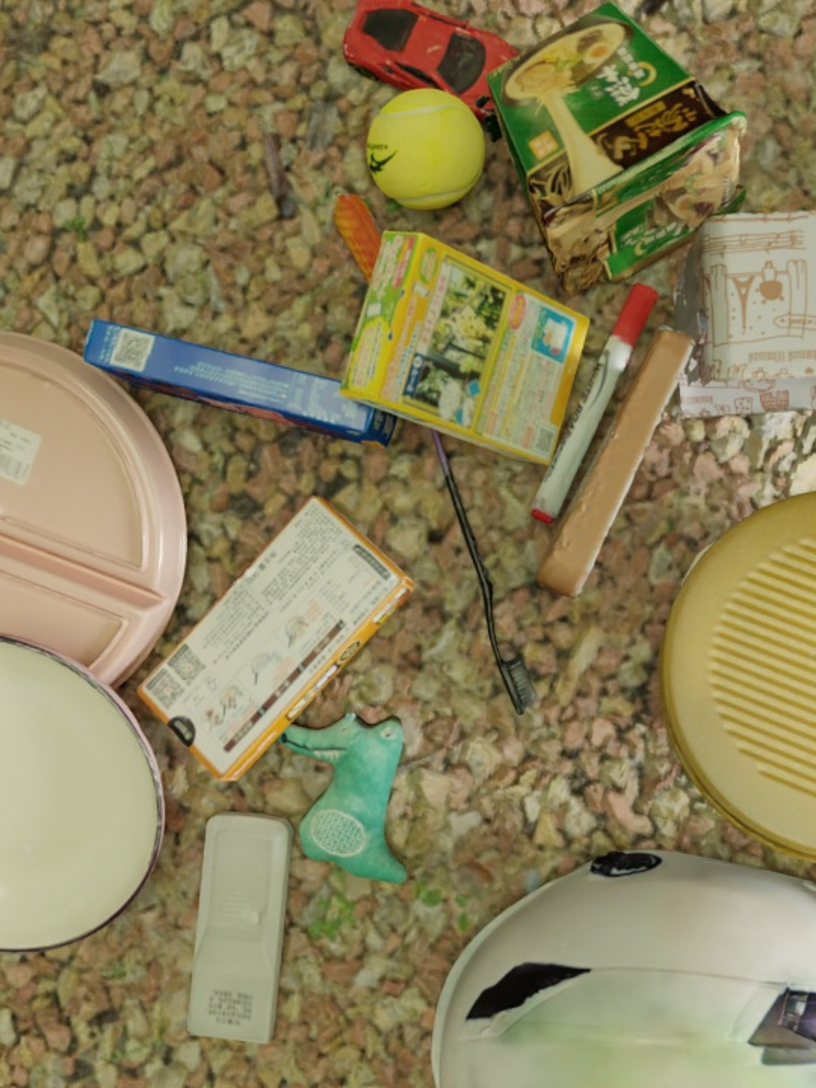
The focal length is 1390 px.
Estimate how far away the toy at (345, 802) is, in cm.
77.9
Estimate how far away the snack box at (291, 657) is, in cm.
77.8
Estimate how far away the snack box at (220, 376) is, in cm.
76.0
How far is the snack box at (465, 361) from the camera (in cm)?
73.2
